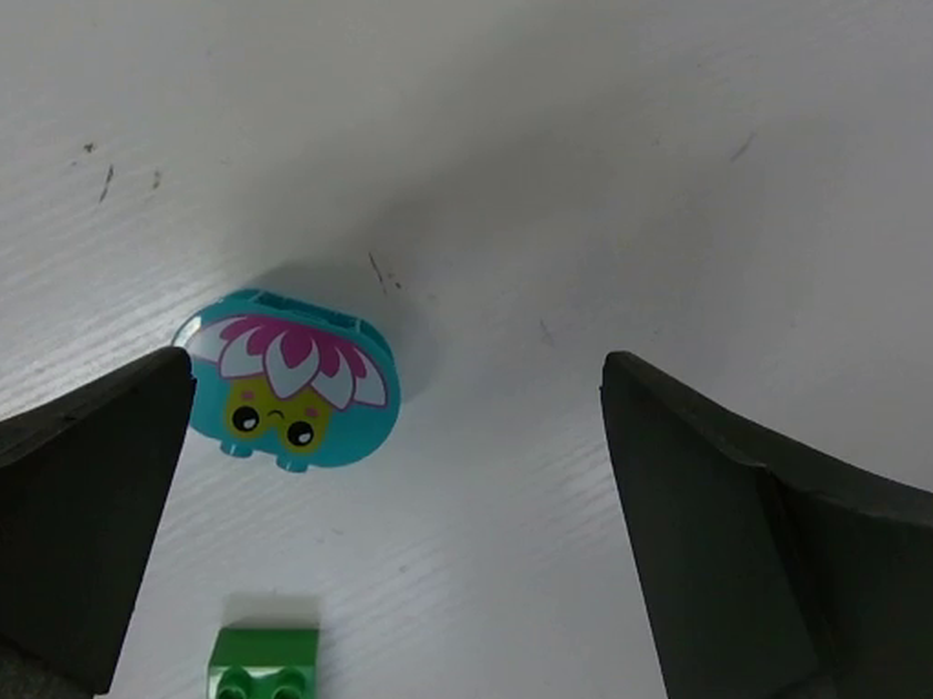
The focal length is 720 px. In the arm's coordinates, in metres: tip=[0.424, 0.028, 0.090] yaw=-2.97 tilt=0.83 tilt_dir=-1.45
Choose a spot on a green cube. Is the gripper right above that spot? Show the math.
Green cube: pixel (262, 674)
Spot straight below the gripper: (392, 326)
Gap right in the image: about -0.039 m
Gap up in the image: about -0.102 m
Image right, in the arm's axes = (cos(yaw), sin(yaw)) = (cos(-2.97), sin(-2.97)) = (-0.985, -0.171)
Image up, in the arm's axes = (-sin(yaw), cos(yaw)) = (0.171, -0.985)
Move = gap right * image right + gap up * image up = -0.039 * (-0.985, -0.171) + (-0.102) * (0.171, -0.985) = (0.021, 0.107) m
Target = tip + move = (0.424, 0.028) + (0.021, 0.107) = (0.445, 0.135) m
Distance to move = sqrt(0.021^2 + 0.107^2) = 0.109 m
Lined up (within 0.02 m)? 0.109 >= 0.02, so no
